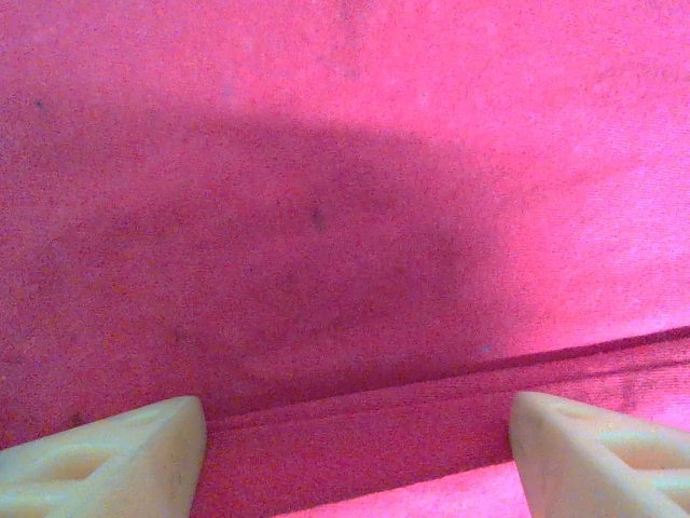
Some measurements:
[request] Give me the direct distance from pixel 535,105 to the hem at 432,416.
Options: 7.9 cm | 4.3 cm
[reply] 7.9 cm
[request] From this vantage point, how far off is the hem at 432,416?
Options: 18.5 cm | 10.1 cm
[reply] 10.1 cm
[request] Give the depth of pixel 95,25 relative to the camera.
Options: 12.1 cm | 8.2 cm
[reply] 8.2 cm
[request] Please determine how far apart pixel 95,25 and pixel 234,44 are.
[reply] 2.7 cm
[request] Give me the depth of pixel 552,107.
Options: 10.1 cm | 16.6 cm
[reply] 10.1 cm
